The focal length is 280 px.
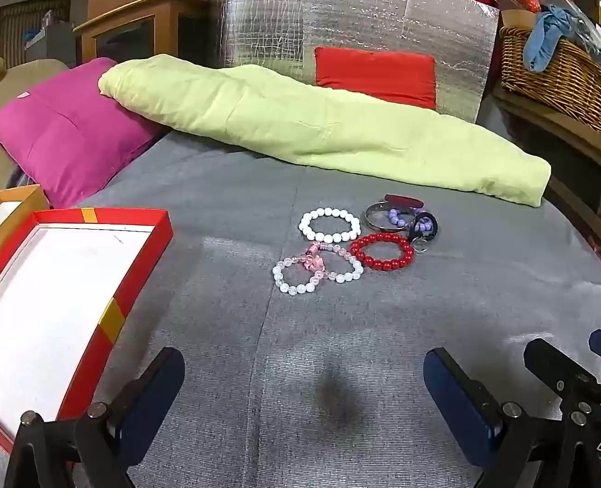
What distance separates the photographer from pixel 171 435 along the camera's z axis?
132 millimetres

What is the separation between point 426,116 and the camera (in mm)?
474

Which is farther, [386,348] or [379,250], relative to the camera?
[379,250]

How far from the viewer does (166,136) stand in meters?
0.459

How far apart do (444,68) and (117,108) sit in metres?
0.972

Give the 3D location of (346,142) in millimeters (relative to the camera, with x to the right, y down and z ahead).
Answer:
(71, -161, 419)

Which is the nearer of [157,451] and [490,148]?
[157,451]

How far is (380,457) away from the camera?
0.427 ft

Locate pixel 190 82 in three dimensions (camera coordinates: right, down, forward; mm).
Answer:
(-177, -267, 381)

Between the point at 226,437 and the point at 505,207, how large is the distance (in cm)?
53.8

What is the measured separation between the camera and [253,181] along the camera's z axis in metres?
0.385

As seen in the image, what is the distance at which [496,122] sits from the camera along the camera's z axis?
0.850 meters

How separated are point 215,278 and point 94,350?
123 millimetres

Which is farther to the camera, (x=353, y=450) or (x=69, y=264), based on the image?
(x=69, y=264)

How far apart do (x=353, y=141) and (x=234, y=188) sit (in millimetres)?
200

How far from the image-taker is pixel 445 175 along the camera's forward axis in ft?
1.394

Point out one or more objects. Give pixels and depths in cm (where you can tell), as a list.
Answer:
- red open box [50,308]
- red bead bracelet [383,253]
- pale pink bead bracelet [337,263]
- white bead bracelet [330,225]
- folded yellow-green blanket [325,134]: 41.2 cm
- red cushion [376,74]: 77.3 cm

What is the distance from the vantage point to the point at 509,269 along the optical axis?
0.277 m
